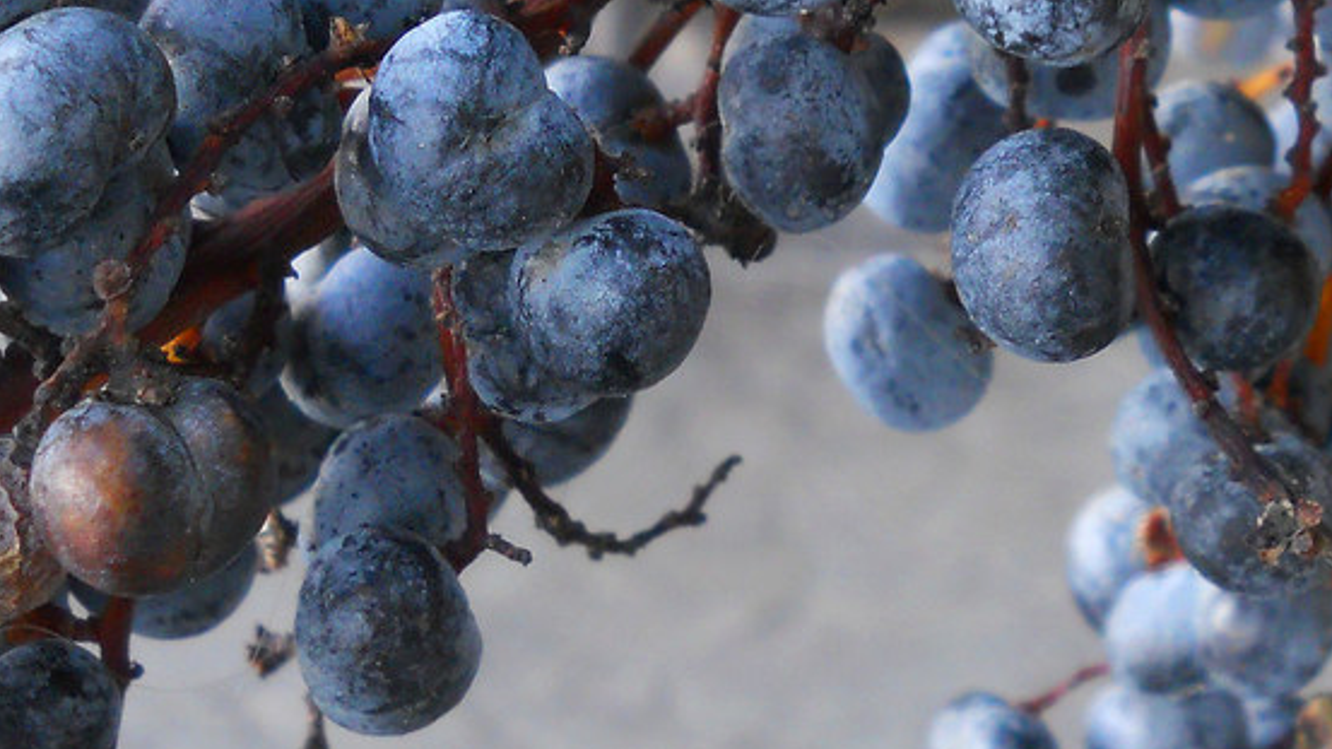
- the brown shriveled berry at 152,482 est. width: 1.1 cm
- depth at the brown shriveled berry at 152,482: 13.7 cm
